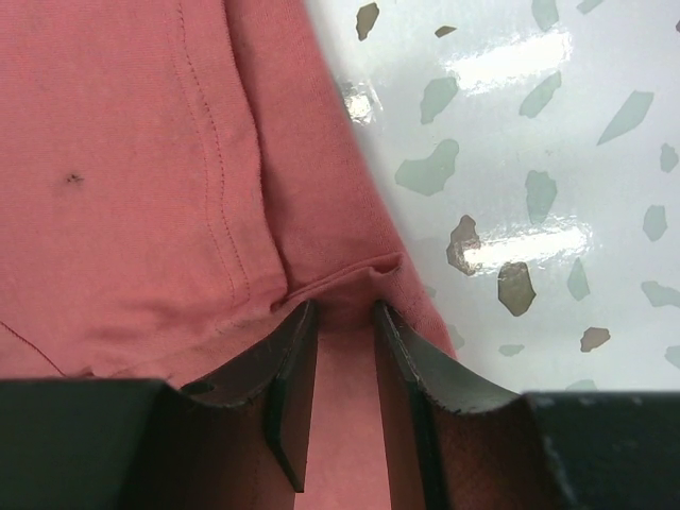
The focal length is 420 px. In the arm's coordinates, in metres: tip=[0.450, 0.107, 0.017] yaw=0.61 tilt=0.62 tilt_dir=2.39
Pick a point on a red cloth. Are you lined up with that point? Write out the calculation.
Red cloth: pixel (187, 191)
Spot straight below the gripper: (344, 311)
Error right in the picture ≈ -0.053 m
Error up in the picture ≈ 0.042 m
Picture right, in the arm's axes = (cos(yaw), sin(yaw)) = (cos(0.61), sin(0.61)) = (0.820, 0.573)
Picture up, in the arm's axes = (-sin(yaw), cos(yaw)) = (-0.573, 0.820)
Move = error right × picture right + error up × picture up = -0.053 × (0.820, 0.573) + 0.042 × (-0.573, 0.820) = (-0.068, 0.004) m
Goal = tip + move = (0.450, 0.107) + (-0.068, 0.004) = (0.382, 0.111) m
Length of the move = √((-0.068)² + 0.004²) = 0.068 m
Lined up (within 0.02 m)? 0.068 ≥ 0.02, so no
